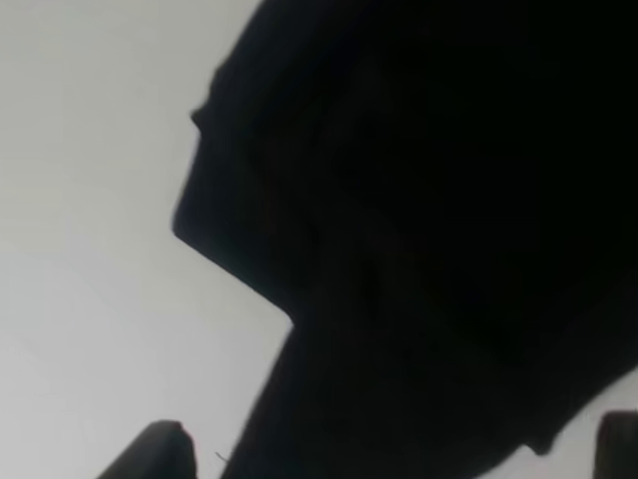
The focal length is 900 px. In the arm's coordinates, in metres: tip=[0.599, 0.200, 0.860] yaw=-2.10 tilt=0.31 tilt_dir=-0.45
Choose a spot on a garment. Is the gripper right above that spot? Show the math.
Garment: at (506, 146)
Spot straight below the gripper: (378, 309)
Gap right in the image ≈ 0.031 m
Gap up in the image ≈ 0.041 m
Image right, in the arm's axes = (cos(yaw), sin(yaw)) = (cos(-2.10), sin(-2.10)) = (-0.505, -0.863)
Image up, in the arm's axes = (-sin(yaw), cos(yaw)) = (0.863, -0.505)
Move = gap right × image right + gap up × image up = 0.031 × (-0.505, -0.863) + 0.041 × (0.863, -0.505) = (0.020, -0.047) m
Target = tip + move = (0.599, 0.200) + (0.020, -0.047) = (0.619, 0.153) m
Length of the move = √(0.020² + (-0.047)²) = 0.051 m
Lined up (within 0.02 m)? 0.051 ≥ 0.02, so no
